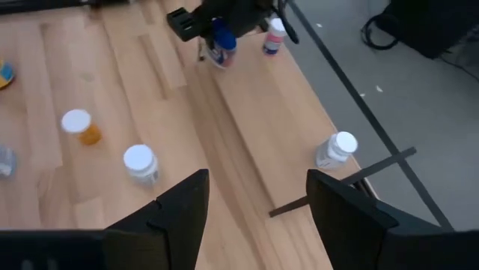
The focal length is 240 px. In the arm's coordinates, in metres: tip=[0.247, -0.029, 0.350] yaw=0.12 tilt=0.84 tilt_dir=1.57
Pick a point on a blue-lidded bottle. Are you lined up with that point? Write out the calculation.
Blue-lidded bottle: at (221, 53)
Where the gripper would land if it went straight down: (215, 239)
Error right in the image ≈ -0.009 m (as if seen from straight overhead; perspective puts the point's pixel right of the landing spot)
Error up in the image ≈ 0.327 m
Image right, in the arm's axes = (cos(yaw), sin(yaw)) = (cos(0.12), sin(0.12)) = (0.993, 0.120)
Image up, in the arm's axes = (-sin(yaw), cos(yaw)) = (-0.120, 0.993)
Move = error right × image right + error up × image up = -0.009 × (0.993, 0.120) + 0.327 × (-0.120, 0.993) = (-0.048, 0.324) m
Goal = tip + move = (0.247, -0.029) + (-0.048, 0.324) = (0.199, 0.295) m
Distance to move = √((-0.048)² + 0.324²) = 0.328 m
Lined up (within 0.02 m)? 0.328 ≥ 0.02, so no
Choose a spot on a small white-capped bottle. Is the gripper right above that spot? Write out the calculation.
Small white-capped bottle: at (140, 160)
Where the gripper would land if it went straight down: (215, 239)
Error right in the image ≈ -0.127 m
Error up in the image ≈ 0.103 m
Image right, in the arm's axes = (cos(yaw), sin(yaw)) = (cos(0.12), sin(0.12)) = (0.993, 0.120)
Image up, in the arm's axes = (-sin(yaw), cos(yaw)) = (-0.120, 0.993)
Move = error right × image right + error up × image up = -0.127 × (0.993, 0.120) + 0.103 × (-0.120, 0.993) = (-0.138, 0.087) m
Goal = tip + move = (0.247, -0.029) + (-0.138, 0.087) = (0.109, 0.058) m
Distance to move = √((-0.138)² + 0.087²) = 0.163 m
Lined up (within 0.02 m)? 0.163 ≥ 0.02, so no
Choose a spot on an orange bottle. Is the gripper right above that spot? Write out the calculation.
Orange bottle: at (77, 124)
Where the gripper would land if it went straight down: (215, 239)
Error right in the image ≈ -0.248 m
Error up in the image ≈ 0.170 m
Image right, in the arm's axes = (cos(yaw), sin(yaw)) = (cos(0.12), sin(0.12)) = (0.993, 0.120)
Image up, in the arm's axes = (-sin(yaw), cos(yaw)) = (-0.120, 0.993)
Move = error right × image right + error up × image up = -0.248 × (0.993, 0.120) + 0.170 × (-0.120, 0.993) = (-0.267, 0.139) m
Goal = tip + move = (0.247, -0.029) + (-0.267, 0.139) = (-0.020, 0.110) m
Distance to move = √((-0.267)² + 0.139²) = 0.301 m
Lined up (within 0.02 m)? 0.301 ≥ 0.02, so no
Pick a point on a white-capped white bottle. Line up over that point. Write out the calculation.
White-capped white bottle: at (337, 149)
Where the gripper would land if it went straight down: (215, 239)
Error right in the image ≈ 0.194 m
Error up in the image ≈ 0.136 m
Image right, in the arm's axes = (cos(yaw), sin(yaw)) = (cos(0.12), sin(0.12)) = (0.993, 0.120)
Image up, in the arm's axes = (-sin(yaw), cos(yaw)) = (-0.120, 0.993)
Move = error right × image right + error up × image up = 0.194 × (0.993, 0.120) + 0.136 × (-0.120, 0.993) = (0.176, 0.158) m
Goal = tip + move = (0.247, -0.029) + (0.176, 0.158) = (0.423, 0.129) m
Distance to move = √(0.176² + 0.158²) = 0.237 m
Lined up before the move (within 0.02 m)? 0.237 ≥ 0.02, so no
